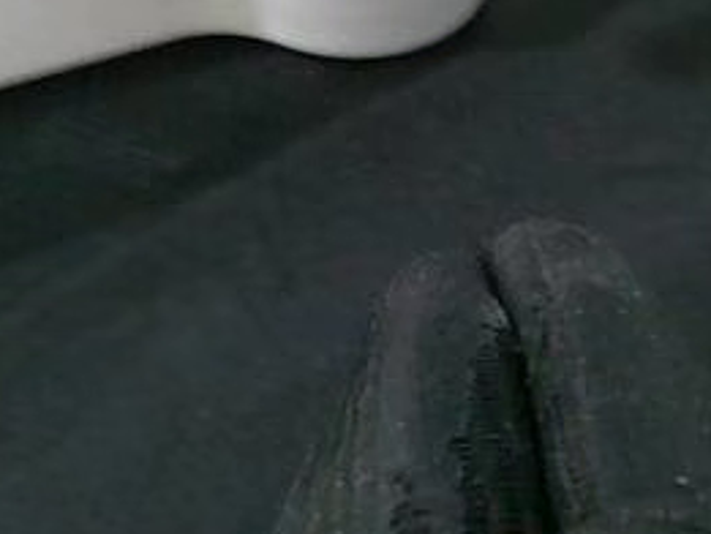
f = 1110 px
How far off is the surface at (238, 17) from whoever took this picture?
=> 20.3 centimetres
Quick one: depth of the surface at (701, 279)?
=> 18.4 centimetres
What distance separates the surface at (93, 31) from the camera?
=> 19.4 centimetres
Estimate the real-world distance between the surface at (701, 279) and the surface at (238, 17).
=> 9.4 centimetres
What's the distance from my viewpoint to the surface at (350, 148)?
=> 19.6 centimetres
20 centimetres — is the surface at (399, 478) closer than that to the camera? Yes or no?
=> yes
